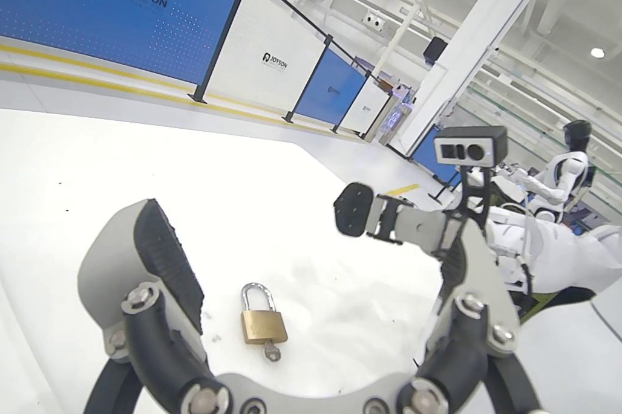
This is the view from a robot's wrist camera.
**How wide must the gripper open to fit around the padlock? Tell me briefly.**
Roughly 46 millimetres.

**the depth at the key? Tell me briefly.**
That's 291 millimetres.

